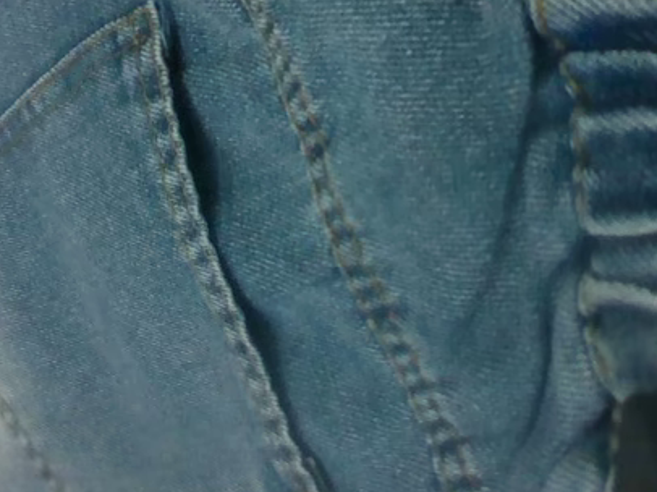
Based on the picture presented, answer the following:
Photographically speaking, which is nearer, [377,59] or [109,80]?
[377,59]

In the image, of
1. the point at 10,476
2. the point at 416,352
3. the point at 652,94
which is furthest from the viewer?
the point at 10,476

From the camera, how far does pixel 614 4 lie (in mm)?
116

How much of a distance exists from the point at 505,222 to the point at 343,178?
0.031m

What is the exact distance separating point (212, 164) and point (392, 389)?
5.7cm

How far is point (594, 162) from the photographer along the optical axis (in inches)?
4.87

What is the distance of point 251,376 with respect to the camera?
206 mm

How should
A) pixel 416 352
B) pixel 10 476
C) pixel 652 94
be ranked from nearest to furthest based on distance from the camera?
pixel 652 94
pixel 416 352
pixel 10 476

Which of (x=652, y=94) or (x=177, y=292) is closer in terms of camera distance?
(x=652, y=94)

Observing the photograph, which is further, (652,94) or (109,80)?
(109,80)

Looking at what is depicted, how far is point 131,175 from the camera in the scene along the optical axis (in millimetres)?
214

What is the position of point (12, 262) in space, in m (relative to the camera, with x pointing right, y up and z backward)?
(-0.085, -0.004, -0.268)

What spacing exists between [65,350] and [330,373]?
0.099 meters

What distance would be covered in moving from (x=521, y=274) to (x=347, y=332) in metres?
0.043

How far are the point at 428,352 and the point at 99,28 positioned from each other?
0.342 ft

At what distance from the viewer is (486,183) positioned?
0.139 m

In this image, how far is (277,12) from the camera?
0.158 meters

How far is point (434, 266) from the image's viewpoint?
0.151 metres

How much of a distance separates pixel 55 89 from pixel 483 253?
0.126 meters

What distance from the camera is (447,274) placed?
0.493 feet

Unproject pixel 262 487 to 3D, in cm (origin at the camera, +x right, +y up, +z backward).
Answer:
(-1.4, -5.2, -21.5)

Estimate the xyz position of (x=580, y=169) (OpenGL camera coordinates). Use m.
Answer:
(0.032, 0.010, -0.126)

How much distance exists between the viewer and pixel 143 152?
0.209 m
